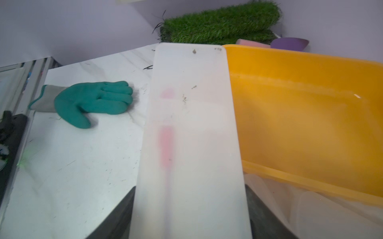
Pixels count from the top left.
the yellow tray at pixel (311,115) depth estimate ... 10.9in.
est. distance the yellow tray at pixel (311,115) to the spot at (331,68) ... 4.2in.
depth at the spot at (213,49) ... 5.5in.
the spot at (44,190) depth estimate ... 8.5in.
the spot at (319,29) distance to camera ... 14.7in.
